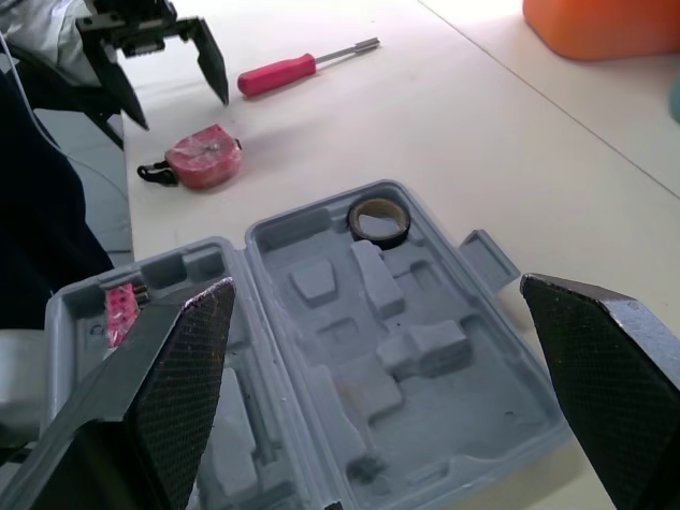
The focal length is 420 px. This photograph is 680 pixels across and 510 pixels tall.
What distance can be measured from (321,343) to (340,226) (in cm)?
9.2

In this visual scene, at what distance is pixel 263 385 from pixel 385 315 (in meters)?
0.080

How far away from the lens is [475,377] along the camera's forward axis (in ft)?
0.738

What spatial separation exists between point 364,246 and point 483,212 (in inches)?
3.76

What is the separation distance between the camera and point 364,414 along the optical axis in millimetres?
215

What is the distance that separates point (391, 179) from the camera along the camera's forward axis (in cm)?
30.8

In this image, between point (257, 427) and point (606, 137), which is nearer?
point (257, 427)

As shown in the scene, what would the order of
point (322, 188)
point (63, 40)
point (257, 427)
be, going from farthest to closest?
point (63, 40) → point (322, 188) → point (257, 427)

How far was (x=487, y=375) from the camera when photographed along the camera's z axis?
0.736ft

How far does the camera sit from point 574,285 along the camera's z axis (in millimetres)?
82

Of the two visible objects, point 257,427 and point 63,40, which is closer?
point 257,427

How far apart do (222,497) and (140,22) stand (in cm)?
35.6

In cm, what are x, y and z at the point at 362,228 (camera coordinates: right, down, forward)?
(1.6, -1.9, 29.5)

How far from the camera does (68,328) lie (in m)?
0.265

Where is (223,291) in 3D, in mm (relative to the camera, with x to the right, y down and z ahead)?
(-27, 8, 96)

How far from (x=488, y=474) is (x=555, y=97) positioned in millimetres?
355

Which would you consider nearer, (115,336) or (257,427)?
(257,427)

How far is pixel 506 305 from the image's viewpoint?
248 mm

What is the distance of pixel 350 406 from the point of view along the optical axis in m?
0.218

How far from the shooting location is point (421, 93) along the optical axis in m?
0.413

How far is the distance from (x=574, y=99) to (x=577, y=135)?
0.059m

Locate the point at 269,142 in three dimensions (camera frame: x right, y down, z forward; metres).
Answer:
(-0.065, -0.104, 0.386)

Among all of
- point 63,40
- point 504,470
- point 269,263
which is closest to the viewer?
point 504,470
